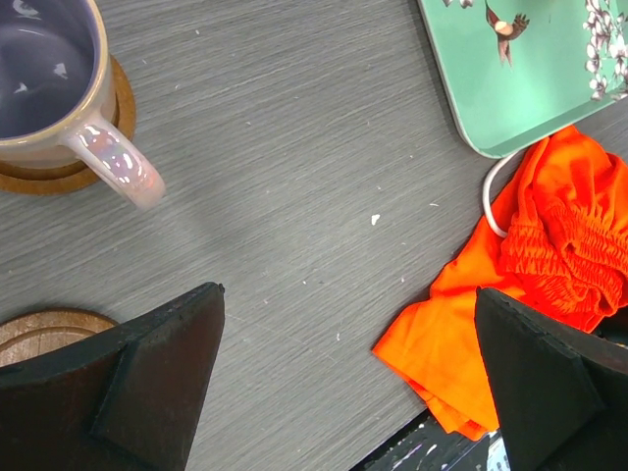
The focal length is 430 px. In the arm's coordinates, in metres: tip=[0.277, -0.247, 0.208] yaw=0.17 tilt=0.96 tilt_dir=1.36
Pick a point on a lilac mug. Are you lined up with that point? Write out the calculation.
Lilac mug: at (18, 78)
Going straight down, the gripper lands at: (234, 259)
Gap right in the picture ≈ -0.130 m
Gap up in the picture ≈ 0.114 m
Picture right, in the arm's axes = (cos(yaw), sin(yaw)) = (cos(0.17), sin(0.17)) = (0.986, 0.169)
Picture up, in the arm's axes = (-sin(yaw), cos(yaw)) = (-0.169, 0.986)
Move = gap right × picture right + gap up × picture up = -0.130 × (0.986, 0.169) + 0.114 × (-0.169, 0.986) = (-0.147, 0.090) m
New position = tip + move = (0.277, -0.247) + (-0.147, 0.090) = (0.130, -0.157) m
Distance to move = √((-0.147)² + 0.090²) = 0.172 m
Lined up (within 0.02 m)? 0.172 ≥ 0.02, so no
